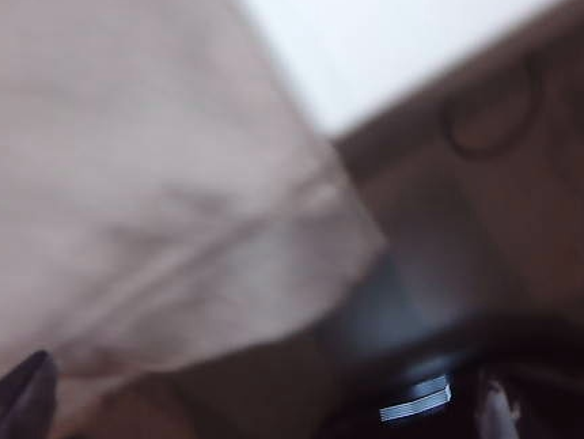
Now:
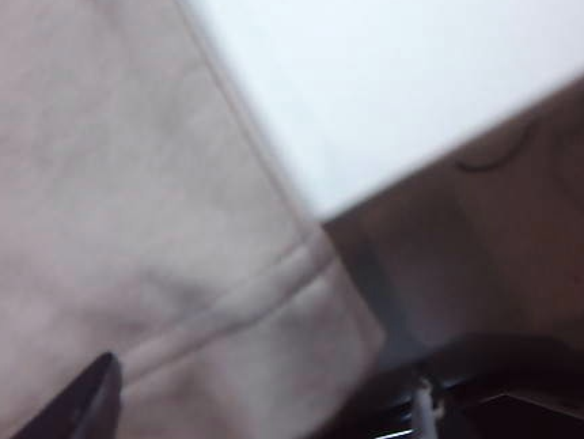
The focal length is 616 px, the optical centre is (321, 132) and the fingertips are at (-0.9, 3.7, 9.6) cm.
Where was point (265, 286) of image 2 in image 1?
[281, 192]
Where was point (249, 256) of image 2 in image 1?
[264, 164]
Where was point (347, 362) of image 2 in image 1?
[350, 257]
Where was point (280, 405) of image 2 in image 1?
[286, 295]
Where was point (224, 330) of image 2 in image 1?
[244, 236]
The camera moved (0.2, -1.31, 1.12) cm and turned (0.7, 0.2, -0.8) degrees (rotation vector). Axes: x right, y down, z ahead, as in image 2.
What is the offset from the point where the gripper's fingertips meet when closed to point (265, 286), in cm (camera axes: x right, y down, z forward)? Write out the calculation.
In image 1: (281, 192)
Lens distortion: small
With the camera's turn undone = (281, 192) rotated by (-0.7, -0.2, 0.8) degrees = (278, 199)
Parallax in y = 199 - 286 = -87 px
Pixels from centre = 199 - 132 = 67 px
Depth = (focal length × move down - pixels from centre × move ahead) / parallax = (616 × (-1.31) - 67 × 1.12) / (-87) = (-806.96 - 75.04) / (-87) = -882 / (-87) = 10.1 cm
Right of the camera = (x - centre x) × depth / focal length = (265 - 321) × 10.1 / 616 = -0.9 cm
Down from the camera = (y - centre y) × depth / focal length = (286 - 132) × 10.1 / 616 = 2.5 cm
Offset = (right, down, depth) - fingertips = (-0.9, 2.5, 10.1) - (-0.9, 3.7, 9.6) = (0.0, -1.2, 0.5) cm
Is that point where the fingertips would close? maybe
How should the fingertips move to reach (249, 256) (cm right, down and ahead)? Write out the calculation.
In image 1: (264, 164)
Lens distortion: small
With the camera's turn undone = (264, 164) rotated by (-0.7, -0.2, 0.8) degrees = (261, 171)
Parallax in y = 171 - 256 = -85 px
Pixels from centre = 171 - 132 = 39 px
Depth = (focal length × move down - pixels from centre × move ahead) / parallax = (616 × (-1.31) - 39 × 1.12) / (-85) = (-806.96 - 43.68) / (-85) = -850.64 / (-85) = 10.0 cm
Right of the camera = (x - centre x) × depth / focal length = (249 - 321) × 10.0 / 616 = -1.2 cm
Down from the camera = (y - centre y) × depth / focal length = (256 - 132) × 10.0 / 616 = 2.0 cm
Offset = (right, down, depth) - fingertips = (-1.2, 2.0, 10.0) - (-0.9, 3.7, 9.6) = (-0.3, -1.7, 0.4) cm
Is that point where the fingertips would close? maybe
